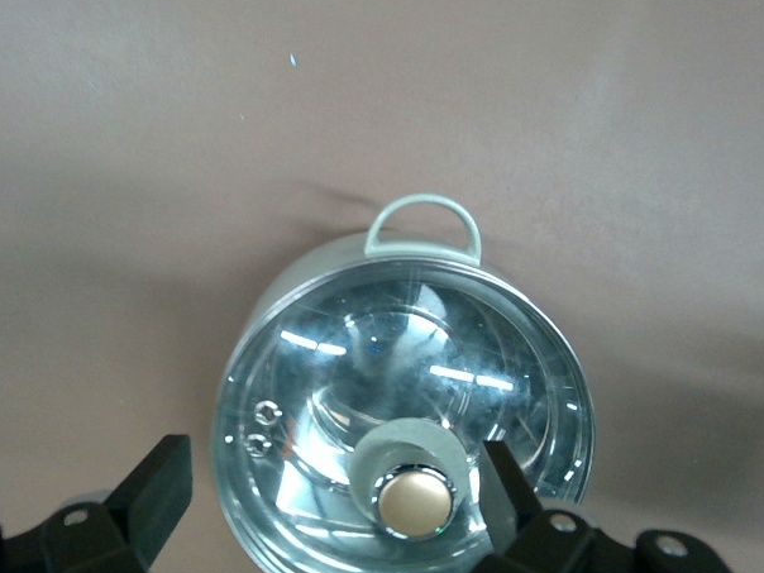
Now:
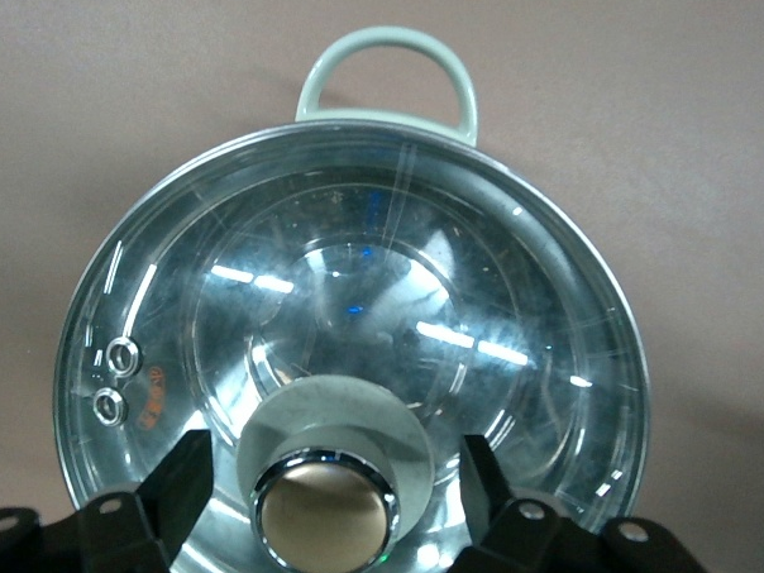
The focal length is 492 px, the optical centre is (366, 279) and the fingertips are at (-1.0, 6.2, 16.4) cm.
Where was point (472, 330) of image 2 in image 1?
[472, 369]
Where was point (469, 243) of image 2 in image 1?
[468, 310]
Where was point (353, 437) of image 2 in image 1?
[424, 454]
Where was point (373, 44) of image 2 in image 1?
[414, 204]
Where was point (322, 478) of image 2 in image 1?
[411, 480]
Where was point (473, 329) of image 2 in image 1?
[472, 368]
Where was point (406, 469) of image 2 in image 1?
[454, 471]
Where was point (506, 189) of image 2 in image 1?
[496, 289]
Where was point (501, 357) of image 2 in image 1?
[493, 386]
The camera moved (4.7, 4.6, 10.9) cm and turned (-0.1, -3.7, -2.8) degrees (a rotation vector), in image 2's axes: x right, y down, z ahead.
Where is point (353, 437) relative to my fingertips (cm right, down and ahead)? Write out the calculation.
Same point in image 1: (424, 454)
Lens distortion: small
Without the rotation = (424, 454) rotated by (0.1, 3.7, 2.8) degrees = (448, 458)
Disparity in x = 448 - 353 = 95 px
Pixels from centre = 448 - 366 = 82 px
Depth = (focal length * move right - pixels from centre * move ahead) / disparity = (492 * 4.7 - 82 * 10.9) / 95 = (2312.4 - 893.8) / 95 = 1418.6 / 95 = 14.9 cm
Right of the camera = (x - centre x) * depth / focal length = (353 - 366) * 14.9 / 492 = -0.4 cm
Down from the camera = (y - centre y) * depth / focal length = (437 - 279) * 14.9 / 492 = 4.8 cm
Offset = (right, down, depth) - fingertips = (-0.4, 4.8, 14.9) - (-1.0, 6.2, 16.4) = (0.6, -1.4, -1.5) cm
Would closing now pinch that exact spot? maybe
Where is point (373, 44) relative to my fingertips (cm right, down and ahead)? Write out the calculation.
Same point in image 1: (414, 204)
Lens distortion: small
Without the rotation = (414, 204) rotated by (0.1, 3.7, 2.8) degrees = (450, 206)
Disparity in y = 206 - 44 = 162 px
Pixels from centre = 206 - 279 = -73 px
Depth = (focal length * move down - pixels from centre * move ahead) / disparity = (492 * 4.6 - (-73) * 10.9) / 162 = (2263.2 - (-795.7)) / 162 = 3058.9 / 162 = 18.9 cm
Right of the camera = (x - centre x) * depth / focal length = (373 - 366) * 18.9 / 492 = 0.3 cm
Down from the camera = (y - centre y) * depth / focal length = (44 - 279) * 18.9 / 492 = -9.0 cm
Offset = (right, down, depth) - fingertips = (0.3, -9.0, 18.9) - (-1.0, 6.2, 16.4) = (1.3, -15.2, 2.5) cm
Would closing now pinch that exact spot? no
